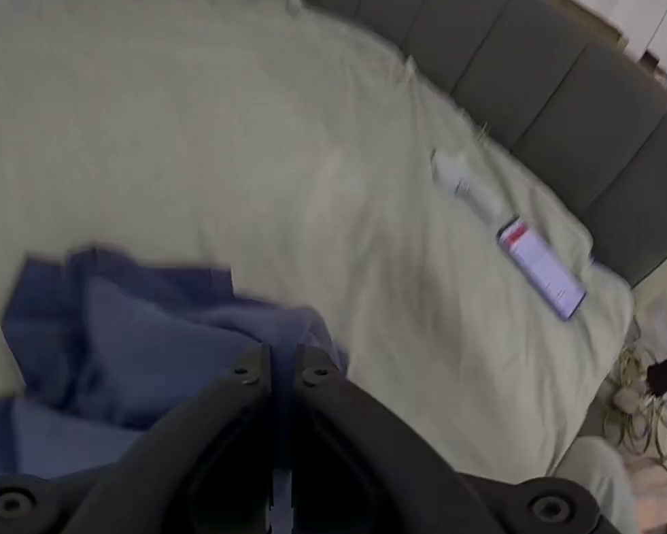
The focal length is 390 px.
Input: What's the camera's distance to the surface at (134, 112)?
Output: about 39.3 cm
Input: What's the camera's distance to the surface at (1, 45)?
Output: about 36.5 cm
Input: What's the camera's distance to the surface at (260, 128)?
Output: about 45.7 cm
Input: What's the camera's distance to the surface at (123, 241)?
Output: about 30.9 cm
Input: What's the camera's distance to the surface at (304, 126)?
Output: about 48.9 cm
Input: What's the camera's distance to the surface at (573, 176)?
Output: about 54.3 cm
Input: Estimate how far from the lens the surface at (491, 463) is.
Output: about 34.0 cm
